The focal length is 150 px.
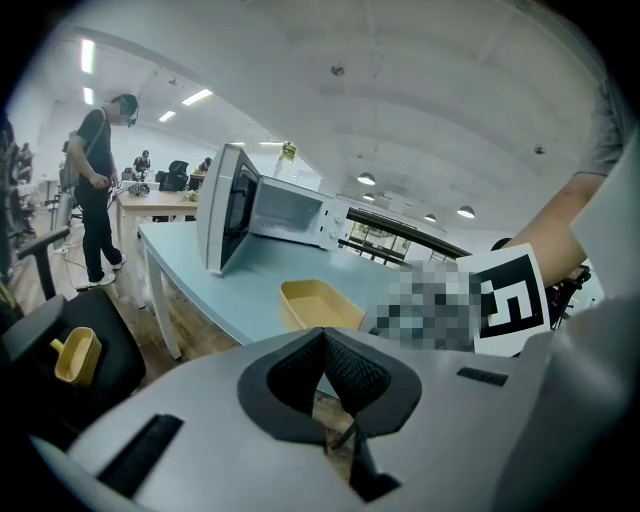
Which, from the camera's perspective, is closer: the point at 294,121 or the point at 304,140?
the point at 294,121

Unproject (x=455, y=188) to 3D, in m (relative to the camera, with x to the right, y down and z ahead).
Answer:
(4.306, -2.107, 3.646)

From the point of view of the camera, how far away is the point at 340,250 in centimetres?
85.9

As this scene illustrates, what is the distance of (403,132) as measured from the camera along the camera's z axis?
8.986 feet

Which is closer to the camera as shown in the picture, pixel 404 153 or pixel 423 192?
pixel 404 153

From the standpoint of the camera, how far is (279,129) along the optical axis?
2.375 m

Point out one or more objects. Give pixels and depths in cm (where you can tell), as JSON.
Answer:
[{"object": "person", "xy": [101, 190]}, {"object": "container", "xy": [317, 303], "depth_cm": 30.2}, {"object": "microwave", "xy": [290, 210], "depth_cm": 67.5}]

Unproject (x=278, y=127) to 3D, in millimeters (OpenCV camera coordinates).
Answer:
(-808, -2420, 2319)

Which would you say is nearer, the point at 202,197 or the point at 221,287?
the point at 202,197

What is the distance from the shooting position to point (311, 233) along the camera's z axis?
0.720 m

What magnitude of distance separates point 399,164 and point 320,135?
8.225 feet

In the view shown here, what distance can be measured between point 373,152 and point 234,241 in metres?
4.875

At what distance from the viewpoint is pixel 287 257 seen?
1.668ft

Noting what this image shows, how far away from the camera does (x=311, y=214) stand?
27.55 inches

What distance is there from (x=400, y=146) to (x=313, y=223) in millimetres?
4267

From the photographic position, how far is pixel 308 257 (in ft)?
1.884

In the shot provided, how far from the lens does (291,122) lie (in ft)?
7.843

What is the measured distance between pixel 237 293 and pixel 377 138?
4620 mm
